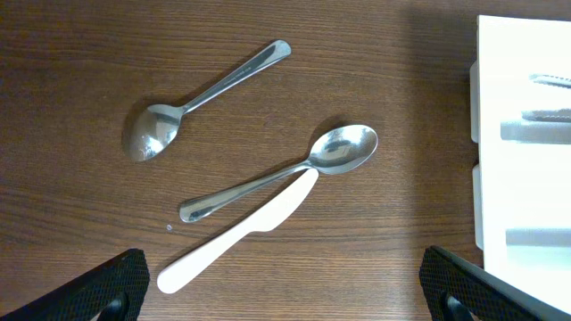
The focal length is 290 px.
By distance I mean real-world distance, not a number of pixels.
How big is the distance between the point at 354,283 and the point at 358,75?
0.663 feet

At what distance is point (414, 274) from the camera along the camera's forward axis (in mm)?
273

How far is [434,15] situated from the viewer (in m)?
0.30

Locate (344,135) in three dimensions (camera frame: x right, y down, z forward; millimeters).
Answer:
(56, -25, 278)

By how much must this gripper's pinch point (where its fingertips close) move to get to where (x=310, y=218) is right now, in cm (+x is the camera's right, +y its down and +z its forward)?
(2.4, 2.0, 17.9)

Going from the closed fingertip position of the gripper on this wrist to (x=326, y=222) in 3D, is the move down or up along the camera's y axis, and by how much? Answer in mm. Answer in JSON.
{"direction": "down", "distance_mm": 24}

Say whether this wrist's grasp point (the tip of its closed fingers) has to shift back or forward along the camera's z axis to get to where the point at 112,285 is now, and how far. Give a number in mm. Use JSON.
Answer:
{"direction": "back", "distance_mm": 18}

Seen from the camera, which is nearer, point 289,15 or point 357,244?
point 357,244

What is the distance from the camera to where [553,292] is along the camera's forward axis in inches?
10.76

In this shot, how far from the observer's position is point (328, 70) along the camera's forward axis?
291 mm

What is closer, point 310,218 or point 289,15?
point 310,218

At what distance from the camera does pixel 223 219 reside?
0.27 metres

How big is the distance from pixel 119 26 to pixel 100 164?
139mm

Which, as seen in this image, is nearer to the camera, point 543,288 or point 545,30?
point 545,30

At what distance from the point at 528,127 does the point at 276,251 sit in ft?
0.93

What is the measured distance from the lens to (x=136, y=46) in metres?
0.28

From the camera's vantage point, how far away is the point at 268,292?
0.27 metres

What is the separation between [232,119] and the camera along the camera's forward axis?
282 millimetres

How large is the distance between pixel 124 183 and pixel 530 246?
39.4 centimetres

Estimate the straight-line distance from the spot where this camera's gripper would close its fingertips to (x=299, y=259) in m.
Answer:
0.18

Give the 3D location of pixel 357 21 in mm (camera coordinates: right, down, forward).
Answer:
(73, -145, 299)

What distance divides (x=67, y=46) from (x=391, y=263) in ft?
1.24

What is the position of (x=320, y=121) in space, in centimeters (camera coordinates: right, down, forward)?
(3.3, -3.9, 28.5)

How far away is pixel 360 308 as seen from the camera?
0.27m

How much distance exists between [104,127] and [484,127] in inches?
13.35
